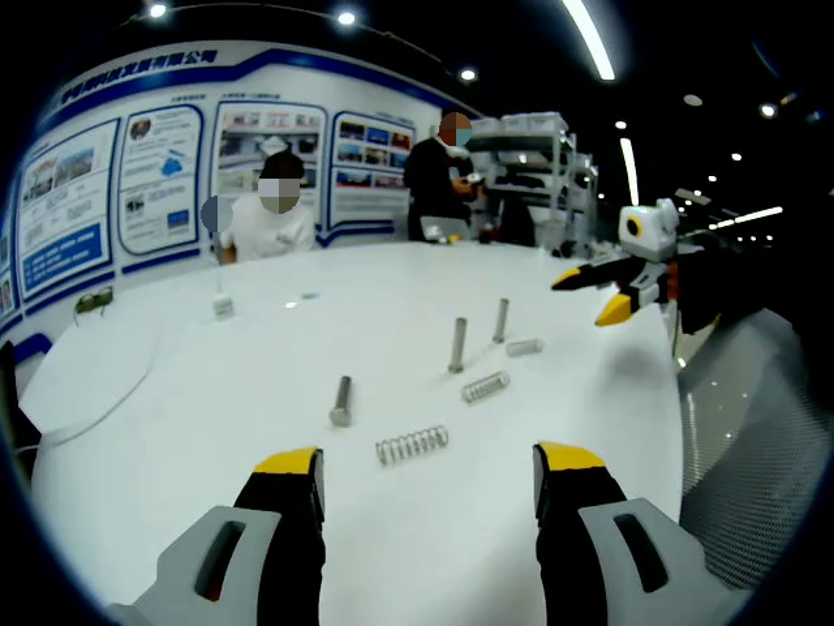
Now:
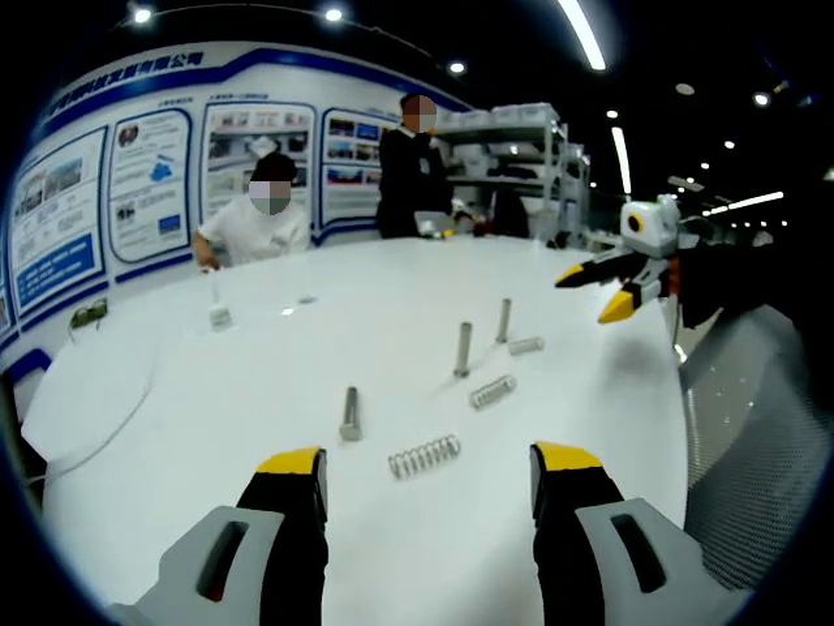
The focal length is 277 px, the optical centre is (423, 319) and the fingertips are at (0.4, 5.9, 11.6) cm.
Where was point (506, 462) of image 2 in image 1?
[496, 455]
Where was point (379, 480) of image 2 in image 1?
[369, 468]
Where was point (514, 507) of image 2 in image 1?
[514, 506]
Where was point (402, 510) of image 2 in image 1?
[392, 499]
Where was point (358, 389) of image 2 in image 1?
[352, 379]
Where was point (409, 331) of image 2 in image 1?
[407, 328]
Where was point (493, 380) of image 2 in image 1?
[486, 375]
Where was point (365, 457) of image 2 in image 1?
[355, 443]
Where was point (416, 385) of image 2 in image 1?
[410, 378]
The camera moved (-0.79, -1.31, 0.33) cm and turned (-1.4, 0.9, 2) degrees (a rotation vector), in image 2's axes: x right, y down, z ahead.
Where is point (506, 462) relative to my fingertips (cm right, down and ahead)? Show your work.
In image 1: (496, 455)
Lens distortion: too large to triangulate
Depth by eye: about 18.1 cm
Right of the camera: about 6.2 cm
Down from the camera: about 10.6 cm
Offset = (right, down, depth) - fingertips = (6.2, 10.6, 18.1) - (0.4, 5.9, 11.6) = (5.8, 4.7, 6.5) cm
If I closed now, would that point be between the fingertips? no
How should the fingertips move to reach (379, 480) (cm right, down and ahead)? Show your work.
In image 1: (369, 468)
Lens distortion: too large to triangulate
Depth by eye: about 16.5 cm
Right of the camera: about -3.0 cm
Down from the camera: about 11.0 cm
Offset = (right, down, depth) - fingertips = (-3.0, 11.0, 16.5) - (0.4, 5.9, 11.6) = (-3.4, 5.1, 4.9) cm
If I closed now, would that point be between the fingertips? no
